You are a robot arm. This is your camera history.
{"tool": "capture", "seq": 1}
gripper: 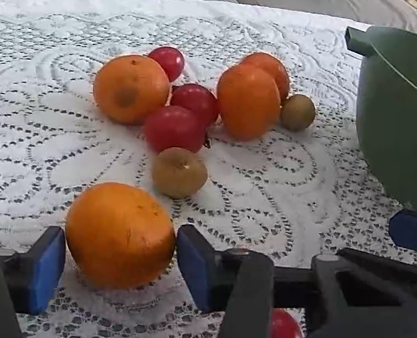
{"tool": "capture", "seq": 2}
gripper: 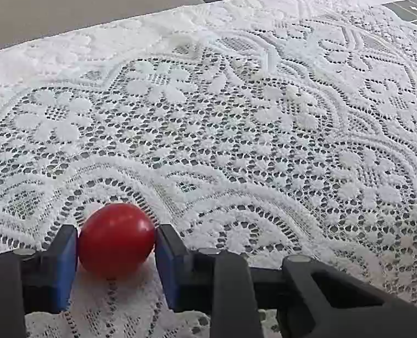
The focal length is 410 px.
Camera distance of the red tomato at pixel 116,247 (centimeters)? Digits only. 14.5
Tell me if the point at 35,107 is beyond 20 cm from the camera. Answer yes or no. yes
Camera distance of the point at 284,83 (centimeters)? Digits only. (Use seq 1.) 29.5
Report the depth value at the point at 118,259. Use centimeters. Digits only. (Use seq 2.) 14.7
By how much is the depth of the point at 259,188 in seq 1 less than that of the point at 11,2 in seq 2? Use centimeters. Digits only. 12.2
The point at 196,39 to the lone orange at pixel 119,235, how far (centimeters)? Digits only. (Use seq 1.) 30.7
